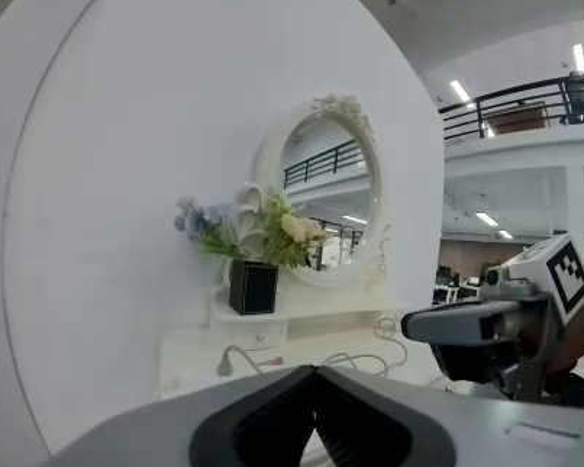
point <384, 347> depth estimate (inches):
21.9
est. distance point <173, 321> to point <174, 148> (inches):
19.1
distance from camera to point <173, 321> (inches):
22.2
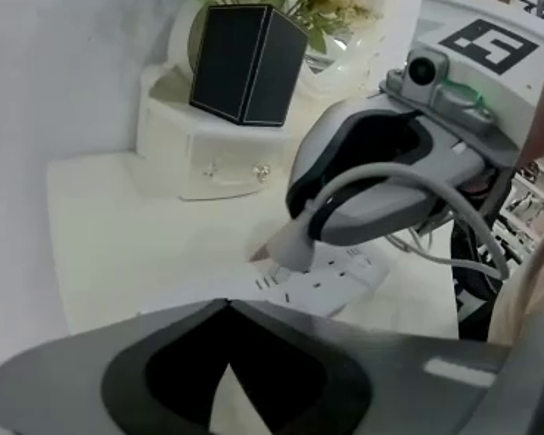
the small white drawer box @ <208, 151> depth estimate (inches):
8.2
est. distance the small white drawer box @ <208, 151> to point <207, 108> (inches):
2.4
distance from camera to point <215, 44> (inches):
7.5
